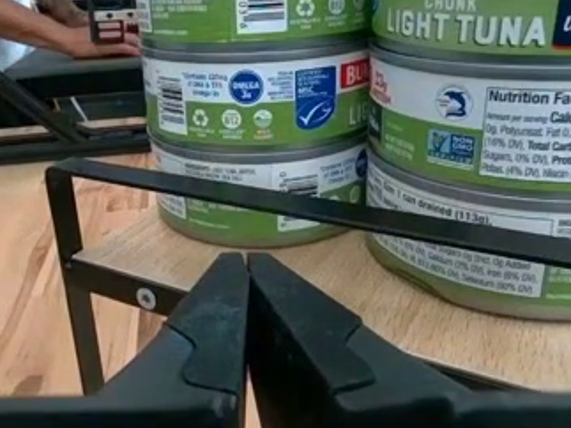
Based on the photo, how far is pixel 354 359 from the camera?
0.069 meters

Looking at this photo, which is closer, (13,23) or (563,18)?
(563,18)

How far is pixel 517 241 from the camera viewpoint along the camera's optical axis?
136mm

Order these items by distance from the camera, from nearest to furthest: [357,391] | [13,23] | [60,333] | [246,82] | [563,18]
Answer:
1. [357,391]
2. [563,18]
3. [246,82]
4. [60,333]
5. [13,23]

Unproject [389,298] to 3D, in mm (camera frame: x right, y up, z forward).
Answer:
(28, -23, 170)

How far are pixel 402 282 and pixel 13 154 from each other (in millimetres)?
664

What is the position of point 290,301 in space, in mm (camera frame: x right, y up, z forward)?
(0, -12, 85)

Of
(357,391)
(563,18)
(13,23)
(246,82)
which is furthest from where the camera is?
(13,23)

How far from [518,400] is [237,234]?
0.506 ft

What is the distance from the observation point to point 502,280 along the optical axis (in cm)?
15.6

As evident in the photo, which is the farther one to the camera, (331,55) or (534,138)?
(331,55)

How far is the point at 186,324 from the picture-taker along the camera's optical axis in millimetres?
75

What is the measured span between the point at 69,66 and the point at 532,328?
102.2 cm

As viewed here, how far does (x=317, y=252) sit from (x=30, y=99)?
626 mm

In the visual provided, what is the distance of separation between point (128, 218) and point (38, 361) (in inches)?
8.56

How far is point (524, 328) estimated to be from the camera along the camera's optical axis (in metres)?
0.157

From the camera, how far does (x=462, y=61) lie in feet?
0.458

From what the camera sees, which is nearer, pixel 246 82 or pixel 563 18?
pixel 563 18

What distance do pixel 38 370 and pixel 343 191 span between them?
0.859 feet

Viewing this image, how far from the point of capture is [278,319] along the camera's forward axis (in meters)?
0.080

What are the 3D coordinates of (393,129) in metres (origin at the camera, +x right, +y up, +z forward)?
(0.029, 0.023, 0.162)

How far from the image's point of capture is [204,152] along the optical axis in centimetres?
18.0

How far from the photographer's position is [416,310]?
164 millimetres
